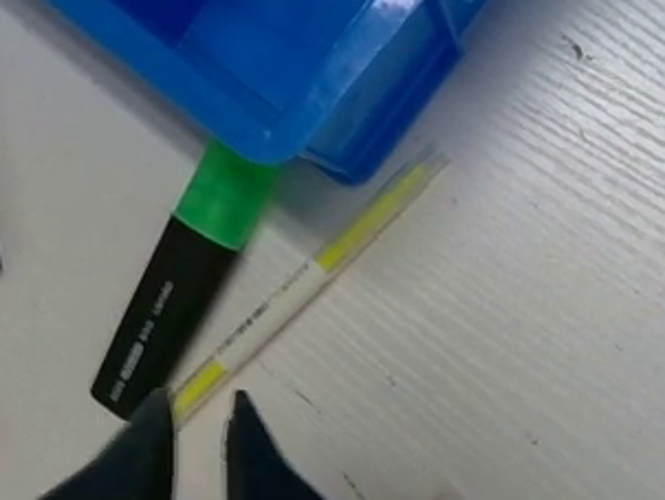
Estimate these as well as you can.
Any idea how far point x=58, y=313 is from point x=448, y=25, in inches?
around 6.9 inches
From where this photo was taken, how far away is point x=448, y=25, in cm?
around 24.9 centimetres
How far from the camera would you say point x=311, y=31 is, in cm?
around 29.1 centimetres
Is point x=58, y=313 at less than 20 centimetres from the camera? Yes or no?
no
